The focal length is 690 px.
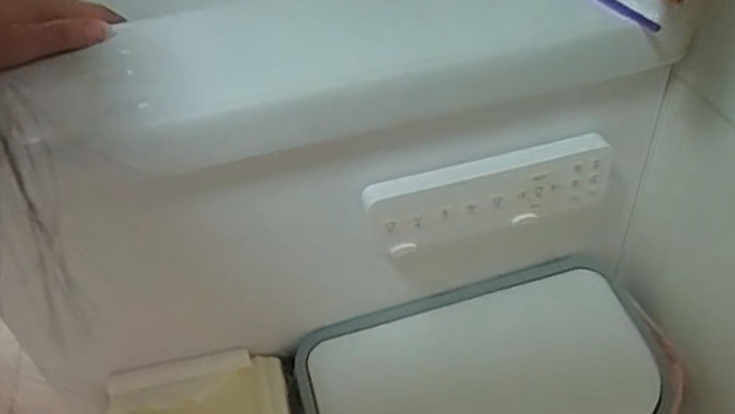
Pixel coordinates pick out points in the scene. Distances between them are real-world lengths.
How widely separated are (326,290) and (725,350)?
317 mm

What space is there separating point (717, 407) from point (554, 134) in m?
0.286

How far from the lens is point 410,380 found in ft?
1.716

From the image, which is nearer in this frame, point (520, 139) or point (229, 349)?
point (520, 139)

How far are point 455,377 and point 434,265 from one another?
0.088 metres

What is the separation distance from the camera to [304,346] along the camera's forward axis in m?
0.539

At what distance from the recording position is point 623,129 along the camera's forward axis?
46.8cm

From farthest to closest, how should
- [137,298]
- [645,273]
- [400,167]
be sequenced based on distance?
[645,273], [137,298], [400,167]

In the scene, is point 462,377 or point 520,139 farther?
point 462,377

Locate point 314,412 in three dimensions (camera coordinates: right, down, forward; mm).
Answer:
(-39, 152, 508)

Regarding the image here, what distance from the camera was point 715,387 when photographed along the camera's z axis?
562 mm

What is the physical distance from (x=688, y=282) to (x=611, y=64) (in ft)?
0.637

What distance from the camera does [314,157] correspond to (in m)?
0.424

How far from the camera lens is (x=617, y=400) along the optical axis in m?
0.478

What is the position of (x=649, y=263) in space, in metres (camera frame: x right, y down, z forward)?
(0.217, 0.044, 0.535)

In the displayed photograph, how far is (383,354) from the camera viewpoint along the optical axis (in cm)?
53.8

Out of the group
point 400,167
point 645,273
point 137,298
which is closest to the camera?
point 400,167

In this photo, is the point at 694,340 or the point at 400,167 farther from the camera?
the point at 694,340

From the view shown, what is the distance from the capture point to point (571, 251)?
546 mm

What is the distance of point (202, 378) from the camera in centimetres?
52.5

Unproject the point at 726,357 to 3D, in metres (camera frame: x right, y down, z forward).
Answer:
(0.282, 0.118, 0.545)

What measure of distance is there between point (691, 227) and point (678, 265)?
0.129 feet

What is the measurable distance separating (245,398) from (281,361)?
0.138ft
